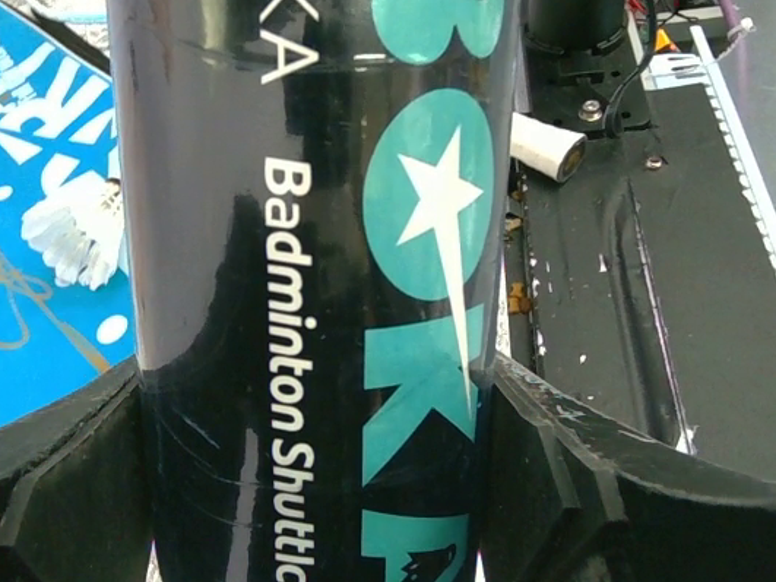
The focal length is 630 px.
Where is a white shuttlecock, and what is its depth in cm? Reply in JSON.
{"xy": [70, 224], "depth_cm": 39.8}
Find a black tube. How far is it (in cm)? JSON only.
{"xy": [312, 66], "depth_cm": 7.5}
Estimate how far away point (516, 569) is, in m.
0.10
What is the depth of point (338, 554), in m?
0.10
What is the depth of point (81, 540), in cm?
9.2
